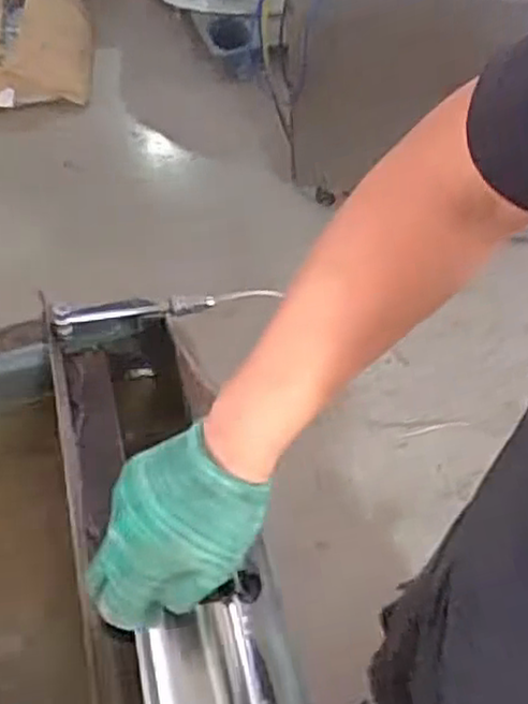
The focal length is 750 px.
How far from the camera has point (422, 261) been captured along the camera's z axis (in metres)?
0.456

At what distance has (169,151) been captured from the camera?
2.517m

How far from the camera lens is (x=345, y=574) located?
1.580 metres

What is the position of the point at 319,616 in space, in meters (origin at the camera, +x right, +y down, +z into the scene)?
(0.110, 0.519, 1.544)

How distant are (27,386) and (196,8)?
7.032 feet

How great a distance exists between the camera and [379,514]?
1.622m

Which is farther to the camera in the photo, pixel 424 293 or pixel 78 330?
pixel 78 330

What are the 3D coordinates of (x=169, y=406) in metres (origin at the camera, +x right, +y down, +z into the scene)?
(-0.121, 0.068, 0.977)

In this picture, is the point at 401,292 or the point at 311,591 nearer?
the point at 401,292

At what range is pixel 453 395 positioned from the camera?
1.682 meters

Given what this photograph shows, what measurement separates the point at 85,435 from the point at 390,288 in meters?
0.446

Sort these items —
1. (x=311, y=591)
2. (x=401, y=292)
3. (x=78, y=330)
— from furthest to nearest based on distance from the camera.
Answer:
(x=311, y=591) > (x=78, y=330) > (x=401, y=292)

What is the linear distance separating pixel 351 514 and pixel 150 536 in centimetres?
117.8

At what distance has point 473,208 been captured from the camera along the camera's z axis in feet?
1.440

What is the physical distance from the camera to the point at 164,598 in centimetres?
49.6

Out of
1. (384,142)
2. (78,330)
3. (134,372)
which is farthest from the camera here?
(384,142)

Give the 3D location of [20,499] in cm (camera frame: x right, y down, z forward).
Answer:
(-28.8, 17.3, 92.3)

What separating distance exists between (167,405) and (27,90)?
2069mm

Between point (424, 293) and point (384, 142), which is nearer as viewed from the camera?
point (424, 293)

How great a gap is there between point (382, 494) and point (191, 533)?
1.197 m

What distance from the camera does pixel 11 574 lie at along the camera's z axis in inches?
35.07

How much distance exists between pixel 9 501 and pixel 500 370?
1.153m

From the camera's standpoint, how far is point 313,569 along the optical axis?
1.575m
